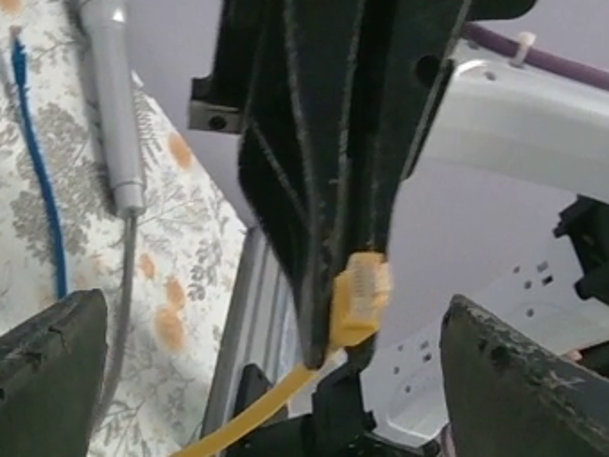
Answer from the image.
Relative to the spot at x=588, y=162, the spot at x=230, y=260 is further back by 0.406 m.
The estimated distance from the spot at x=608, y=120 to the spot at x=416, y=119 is 0.196 m.
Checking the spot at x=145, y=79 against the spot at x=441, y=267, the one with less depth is the spot at x=145, y=79.
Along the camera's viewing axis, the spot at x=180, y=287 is 0.678 m out.
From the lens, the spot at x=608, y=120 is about 0.364 m away.
